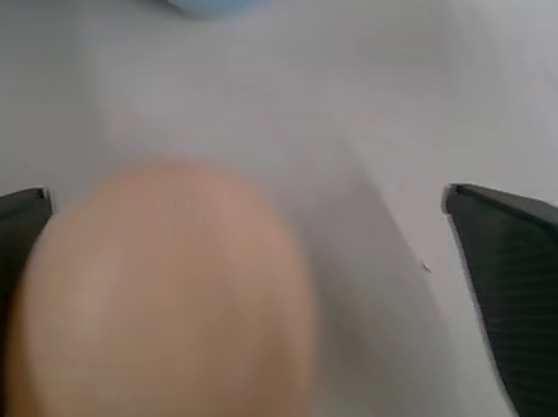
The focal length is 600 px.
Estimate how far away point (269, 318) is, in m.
0.078
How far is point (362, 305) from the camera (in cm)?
10.5
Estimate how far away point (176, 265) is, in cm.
7.7
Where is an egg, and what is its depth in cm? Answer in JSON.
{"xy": [161, 367], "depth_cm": 7.1}
